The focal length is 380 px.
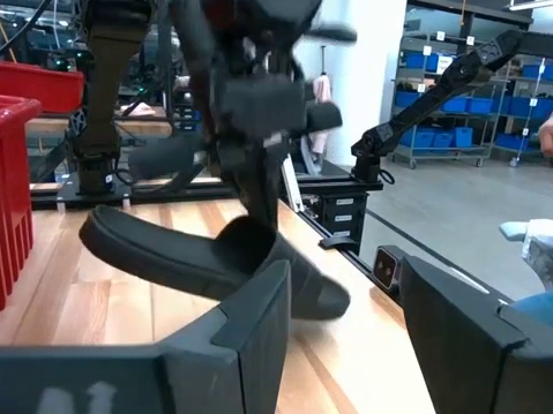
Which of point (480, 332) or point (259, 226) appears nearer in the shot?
point (480, 332)

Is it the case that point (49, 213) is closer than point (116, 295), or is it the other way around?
point (116, 295)

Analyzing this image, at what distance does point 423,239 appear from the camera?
2.96 m

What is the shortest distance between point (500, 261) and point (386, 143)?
2.29 m

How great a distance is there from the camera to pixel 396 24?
4.58m

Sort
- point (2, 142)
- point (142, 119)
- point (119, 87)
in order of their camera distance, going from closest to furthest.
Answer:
point (2, 142) → point (119, 87) → point (142, 119)

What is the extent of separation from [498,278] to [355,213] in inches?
78.10

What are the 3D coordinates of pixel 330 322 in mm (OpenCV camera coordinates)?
(62, 130, 414)

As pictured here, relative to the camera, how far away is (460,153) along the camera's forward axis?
18.753ft

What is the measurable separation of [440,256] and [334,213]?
210.0 centimetres

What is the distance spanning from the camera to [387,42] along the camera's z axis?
4564 millimetres

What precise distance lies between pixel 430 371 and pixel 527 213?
4367 millimetres

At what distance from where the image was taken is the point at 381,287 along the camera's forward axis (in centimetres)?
48.0

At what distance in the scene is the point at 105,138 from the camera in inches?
26.93

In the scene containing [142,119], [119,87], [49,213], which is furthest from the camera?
[142,119]

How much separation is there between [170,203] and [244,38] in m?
0.54

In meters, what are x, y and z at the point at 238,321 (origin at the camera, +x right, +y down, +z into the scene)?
(-0.007, 0.021, 0.068)

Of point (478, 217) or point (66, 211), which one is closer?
point (66, 211)

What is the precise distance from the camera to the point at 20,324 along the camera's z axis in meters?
0.40

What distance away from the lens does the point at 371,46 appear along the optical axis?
4.60 m

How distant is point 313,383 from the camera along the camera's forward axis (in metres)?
0.33

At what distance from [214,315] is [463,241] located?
3.27 metres

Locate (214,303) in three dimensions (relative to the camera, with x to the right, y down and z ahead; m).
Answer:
(-0.071, 0.113, 0.445)
